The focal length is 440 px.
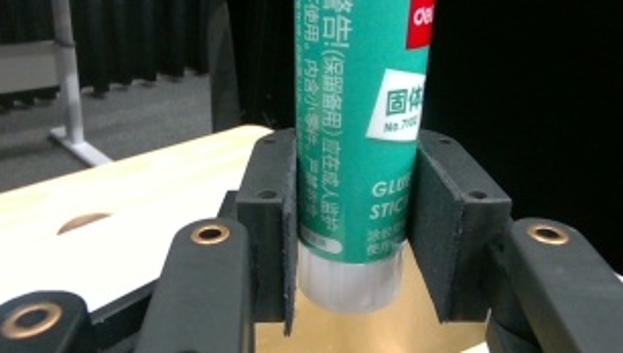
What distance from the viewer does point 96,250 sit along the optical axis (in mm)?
278

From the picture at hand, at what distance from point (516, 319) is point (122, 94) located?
7.968 feet

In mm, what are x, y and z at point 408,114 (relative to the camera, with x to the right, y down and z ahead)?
(17, -11, 79)

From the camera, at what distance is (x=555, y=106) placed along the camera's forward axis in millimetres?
645

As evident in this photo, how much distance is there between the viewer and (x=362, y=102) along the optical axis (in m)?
0.075

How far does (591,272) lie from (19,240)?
0.341 metres

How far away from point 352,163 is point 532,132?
68.9 centimetres

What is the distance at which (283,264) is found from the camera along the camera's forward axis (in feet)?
0.257

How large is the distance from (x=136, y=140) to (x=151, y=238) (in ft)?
5.472

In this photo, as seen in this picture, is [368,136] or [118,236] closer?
[368,136]

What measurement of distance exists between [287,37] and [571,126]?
2.936 feet

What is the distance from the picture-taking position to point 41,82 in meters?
1.560

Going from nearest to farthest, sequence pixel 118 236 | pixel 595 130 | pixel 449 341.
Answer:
pixel 449 341 → pixel 118 236 → pixel 595 130

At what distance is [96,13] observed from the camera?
78.73 inches

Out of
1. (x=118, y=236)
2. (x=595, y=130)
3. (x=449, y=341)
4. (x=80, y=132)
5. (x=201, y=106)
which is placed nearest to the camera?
(x=449, y=341)

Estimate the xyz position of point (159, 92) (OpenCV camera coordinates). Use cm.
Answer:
(-79.6, -44.1, 233.5)

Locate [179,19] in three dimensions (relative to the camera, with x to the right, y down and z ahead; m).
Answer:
(-0.697, -0.833, 2.363)

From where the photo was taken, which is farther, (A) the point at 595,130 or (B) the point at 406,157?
(A) the point at 595,130

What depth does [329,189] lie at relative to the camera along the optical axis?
8.5 cm

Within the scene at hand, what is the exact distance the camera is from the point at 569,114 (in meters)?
0.632

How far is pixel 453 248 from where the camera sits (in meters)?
0.072

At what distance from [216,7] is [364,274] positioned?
4.617ft

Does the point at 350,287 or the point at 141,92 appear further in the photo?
the point at 141,92
